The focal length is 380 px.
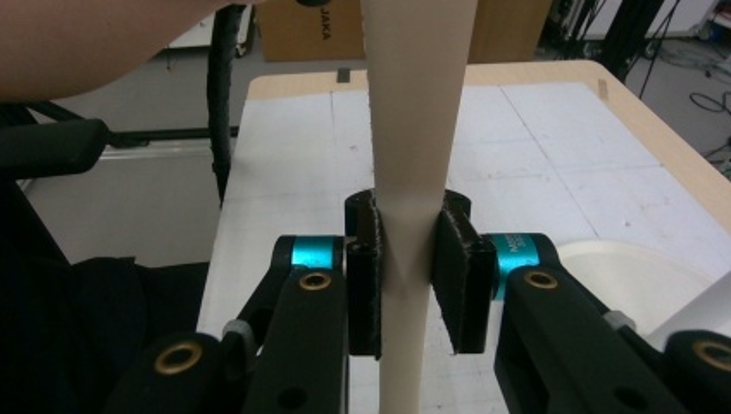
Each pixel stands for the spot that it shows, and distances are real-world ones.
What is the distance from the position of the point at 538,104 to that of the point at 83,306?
0.617m

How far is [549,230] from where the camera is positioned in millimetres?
372

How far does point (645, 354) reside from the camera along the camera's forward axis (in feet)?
0.194

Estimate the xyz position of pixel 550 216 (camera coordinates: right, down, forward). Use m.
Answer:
(0.191, 0.010, 0.385)

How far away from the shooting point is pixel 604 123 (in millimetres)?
500

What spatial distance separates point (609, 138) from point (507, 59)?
1807mm

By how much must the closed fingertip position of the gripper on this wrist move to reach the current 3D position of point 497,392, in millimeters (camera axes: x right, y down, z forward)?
(86, 127, 155)

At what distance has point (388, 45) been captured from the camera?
0.211 feet

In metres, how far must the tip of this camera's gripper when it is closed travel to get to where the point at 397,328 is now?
0.031

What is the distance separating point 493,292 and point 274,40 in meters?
2.095

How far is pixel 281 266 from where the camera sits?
0.265ft

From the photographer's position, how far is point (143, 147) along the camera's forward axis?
5.098 ft

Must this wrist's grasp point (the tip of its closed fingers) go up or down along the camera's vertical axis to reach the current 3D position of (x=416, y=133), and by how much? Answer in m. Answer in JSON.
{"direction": "up", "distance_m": 0.021}

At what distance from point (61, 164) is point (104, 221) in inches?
40.03

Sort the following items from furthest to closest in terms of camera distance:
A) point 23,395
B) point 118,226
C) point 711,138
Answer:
1. point 711,138
2. point 118,226
3. point 23,395

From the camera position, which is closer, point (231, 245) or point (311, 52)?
point (231, 245)

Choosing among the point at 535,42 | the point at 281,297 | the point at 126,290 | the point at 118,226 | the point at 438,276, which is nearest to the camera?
the point at 281,297

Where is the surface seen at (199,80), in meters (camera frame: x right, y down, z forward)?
(-0.873, -0.663, 1.961)

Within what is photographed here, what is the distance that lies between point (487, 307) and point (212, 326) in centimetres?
28.1

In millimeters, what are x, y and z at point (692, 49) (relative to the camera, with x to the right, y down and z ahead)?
(1969, -946, 2244)

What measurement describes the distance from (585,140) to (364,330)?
0.495 m

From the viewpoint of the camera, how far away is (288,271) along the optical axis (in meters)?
0.080

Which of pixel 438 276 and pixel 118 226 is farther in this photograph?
pixel 118 226

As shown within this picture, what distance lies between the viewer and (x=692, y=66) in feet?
6.890

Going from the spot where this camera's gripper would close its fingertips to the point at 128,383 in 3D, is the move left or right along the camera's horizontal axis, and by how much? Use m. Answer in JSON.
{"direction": "left", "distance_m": 0.040}

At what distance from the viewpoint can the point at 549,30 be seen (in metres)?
2.160

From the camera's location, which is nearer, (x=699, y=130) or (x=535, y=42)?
(x=699, y=130)
